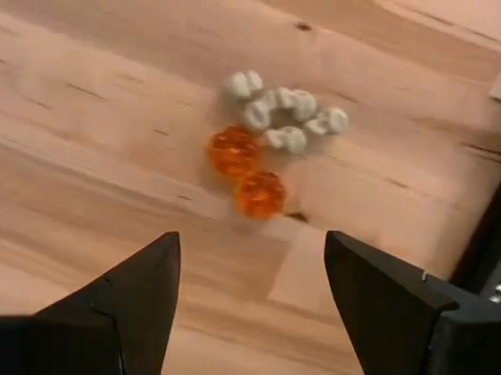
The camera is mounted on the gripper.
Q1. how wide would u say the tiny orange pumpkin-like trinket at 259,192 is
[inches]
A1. about 1 inch

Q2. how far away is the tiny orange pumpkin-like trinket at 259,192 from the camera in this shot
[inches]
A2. about 6 inches

